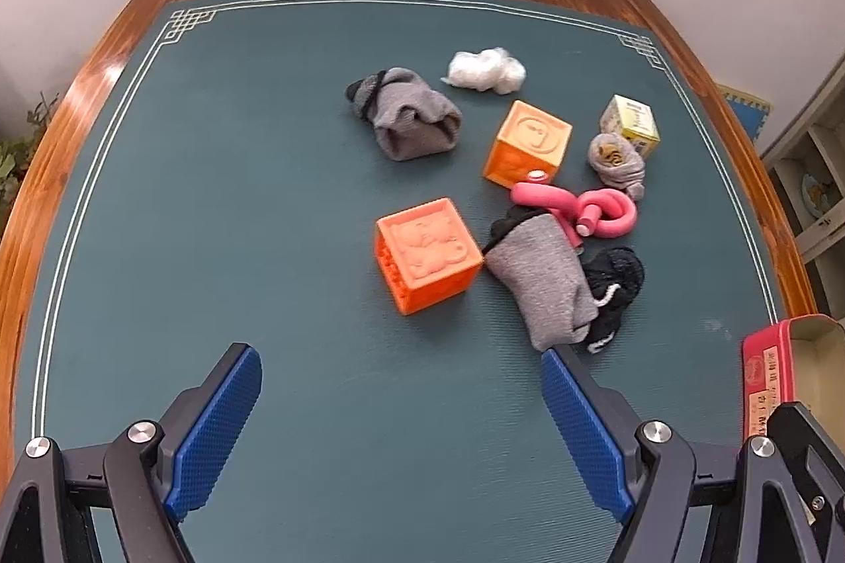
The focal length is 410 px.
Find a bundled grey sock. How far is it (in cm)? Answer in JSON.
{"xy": [407, 112], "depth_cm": 30.6}
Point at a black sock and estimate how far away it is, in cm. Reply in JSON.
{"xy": [615, 284], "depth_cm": 26.7}
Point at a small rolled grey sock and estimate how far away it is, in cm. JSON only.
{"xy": [619, 162], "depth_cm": 33.7}
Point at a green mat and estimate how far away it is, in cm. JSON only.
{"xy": [260, 182], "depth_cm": 33.5}
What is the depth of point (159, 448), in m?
0.065
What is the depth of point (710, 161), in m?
0.398
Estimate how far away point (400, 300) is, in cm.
28.5
